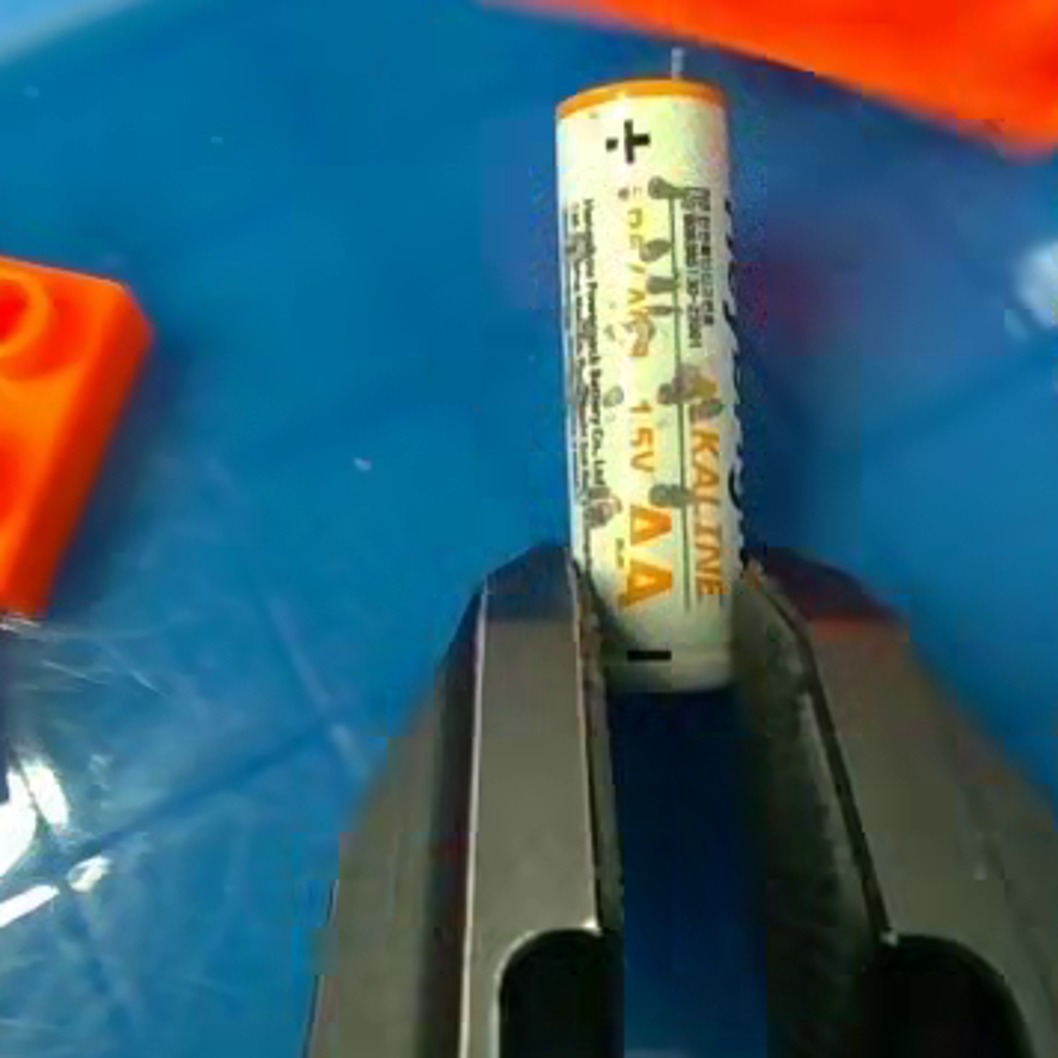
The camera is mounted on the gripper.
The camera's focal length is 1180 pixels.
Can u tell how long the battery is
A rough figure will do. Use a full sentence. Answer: The estimated length of the battery is 5 centimeters.
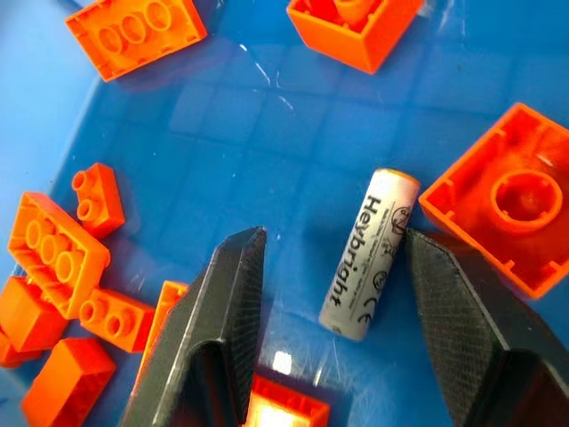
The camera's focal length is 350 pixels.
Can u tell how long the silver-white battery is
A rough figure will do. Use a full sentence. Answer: The estimated length of the silver-white battery is 5 centimeters.
